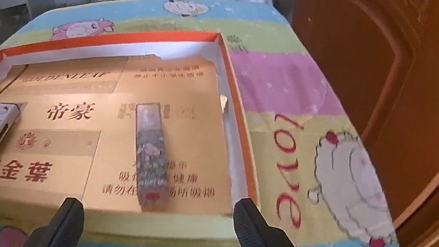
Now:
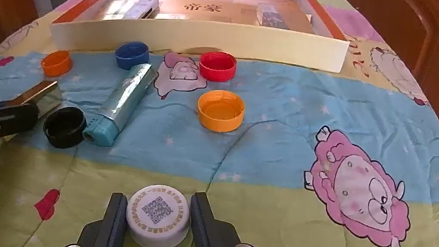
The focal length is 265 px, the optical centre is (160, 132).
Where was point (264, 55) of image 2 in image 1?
[120, 232]
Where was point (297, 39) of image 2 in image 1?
[162, 220]
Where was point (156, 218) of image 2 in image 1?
out of view
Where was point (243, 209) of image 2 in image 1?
out of view
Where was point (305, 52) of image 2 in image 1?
[180, 230]
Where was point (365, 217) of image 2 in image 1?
out of view
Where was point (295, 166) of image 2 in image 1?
out of view
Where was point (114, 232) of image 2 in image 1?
on the gripper
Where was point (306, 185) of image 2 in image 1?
out of view
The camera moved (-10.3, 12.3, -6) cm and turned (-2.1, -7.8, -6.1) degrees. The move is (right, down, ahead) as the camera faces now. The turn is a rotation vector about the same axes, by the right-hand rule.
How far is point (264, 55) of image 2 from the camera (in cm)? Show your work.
Same point in image 1: (120, 232)
Lens distortion: too large to triangulate
Depth ~ 21.8 cm
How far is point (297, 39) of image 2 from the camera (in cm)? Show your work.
Same point in image 1: (162, 220)
Lens distortion: too large to triangulate
Depth ~ 19.6 cm
